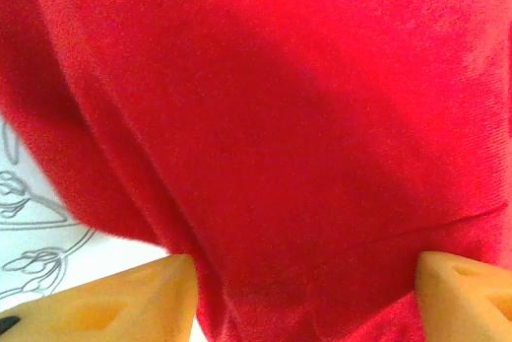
which direction should the robot hand go, and how much, to face the red cloth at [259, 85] straight on
A. left 1 centimetre, down 4 centimetres
B. left 1 centimetre, up 4 centimetres
B.
Along the tool's pointing axis, how far past the tip is the red cloth?
A. 1 centimetre
B. 2 centimetres
B.
